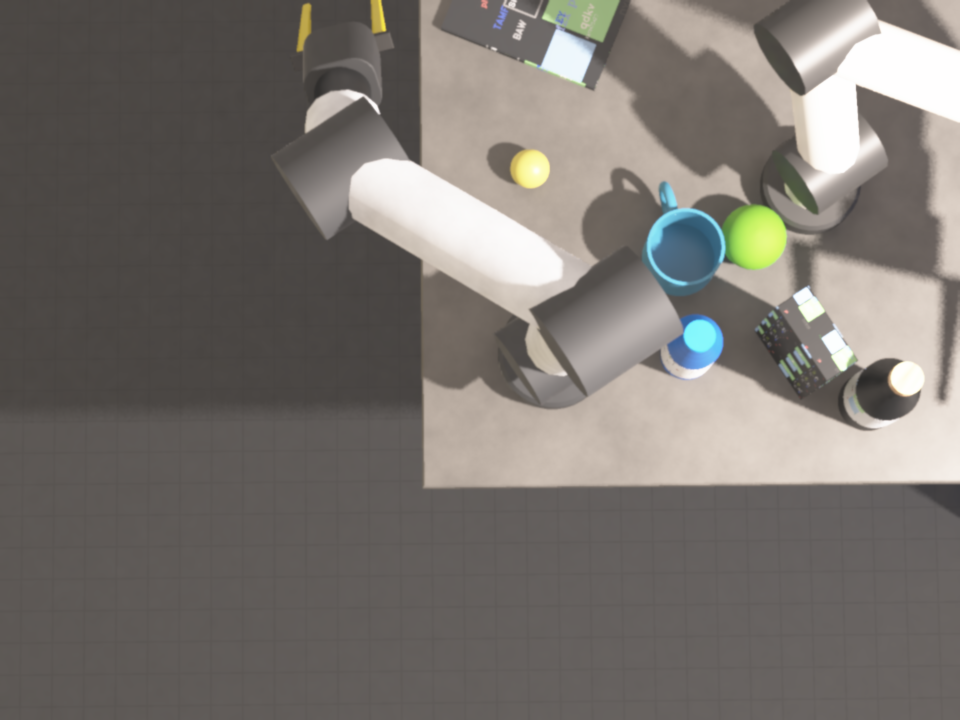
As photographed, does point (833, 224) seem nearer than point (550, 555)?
Yes

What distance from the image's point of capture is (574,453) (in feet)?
8.06

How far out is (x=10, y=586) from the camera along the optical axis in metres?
3.38

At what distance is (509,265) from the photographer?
192.3 cm

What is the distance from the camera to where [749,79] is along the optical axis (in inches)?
98.57

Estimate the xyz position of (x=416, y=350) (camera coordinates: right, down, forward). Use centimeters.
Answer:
(-9.1, -1.4, 341.9)

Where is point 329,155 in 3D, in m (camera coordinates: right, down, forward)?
(-0.124, -0.169, 1.978)

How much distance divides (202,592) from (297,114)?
69.8 cm

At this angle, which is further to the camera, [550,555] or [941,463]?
[550,555]

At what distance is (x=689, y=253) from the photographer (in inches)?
97.57

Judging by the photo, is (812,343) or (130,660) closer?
(812,343)

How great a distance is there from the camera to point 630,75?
2.50 meters

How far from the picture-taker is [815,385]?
234.7 cm

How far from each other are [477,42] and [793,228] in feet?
1.25

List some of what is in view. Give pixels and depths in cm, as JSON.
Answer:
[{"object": "ball", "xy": [529, 168], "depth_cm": 245.2}]

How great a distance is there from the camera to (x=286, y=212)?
3.44 meters

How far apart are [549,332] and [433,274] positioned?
60.6 centimetres

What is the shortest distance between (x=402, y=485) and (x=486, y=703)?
32.8 cm
